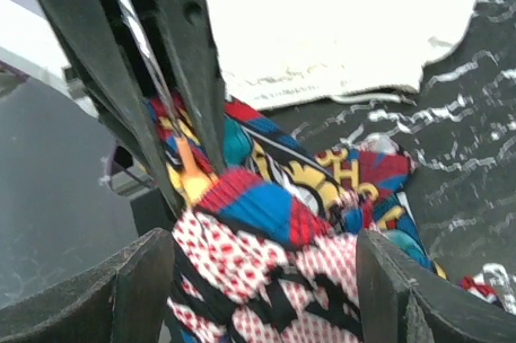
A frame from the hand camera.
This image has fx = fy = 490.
Question: The shorts at (282, 290), left or right of the fingertips, and how much?
Answer: 6 millimeters to the right

